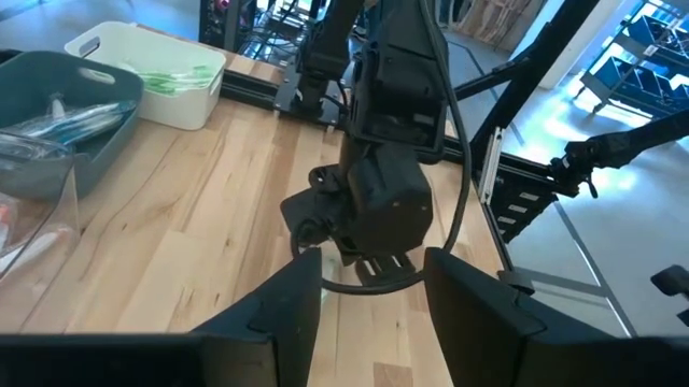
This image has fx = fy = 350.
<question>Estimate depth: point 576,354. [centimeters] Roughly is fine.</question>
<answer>approx. 5 centimeters</answer>
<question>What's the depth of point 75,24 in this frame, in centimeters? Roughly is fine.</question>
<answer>approx. 230 centimeters</answer>
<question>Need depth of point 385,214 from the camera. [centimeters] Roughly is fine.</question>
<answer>approx. 26 centimeters</answer>
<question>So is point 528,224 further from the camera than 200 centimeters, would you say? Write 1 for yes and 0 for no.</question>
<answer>0</answer>
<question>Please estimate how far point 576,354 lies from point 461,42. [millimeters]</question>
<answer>approx. 4882 millimeters</answer>
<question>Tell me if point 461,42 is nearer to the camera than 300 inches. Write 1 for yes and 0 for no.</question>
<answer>1</answer>
